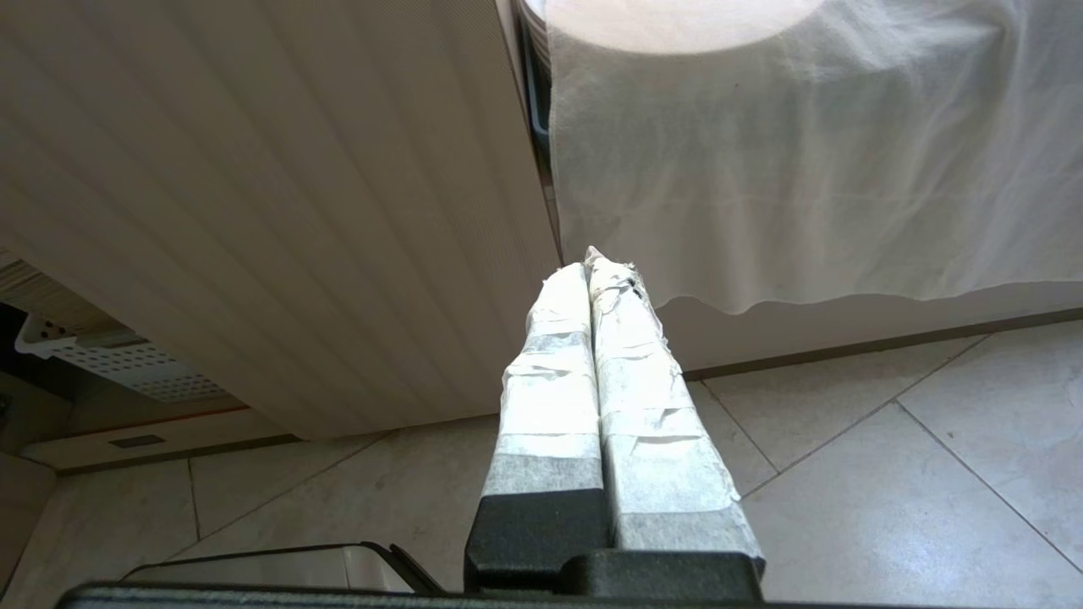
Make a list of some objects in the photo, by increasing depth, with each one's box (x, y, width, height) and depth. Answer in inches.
1. white cloth: [547, 0, 536, 313], 15.6 in
2. beige cabinet door: [0, 0, 558, 438], 15.6 in
3. white plastic basket: [14, 314, 212, 89], 26.5 in
4. beige cabinet door: [0, 453, 55, 130], 29.2 in

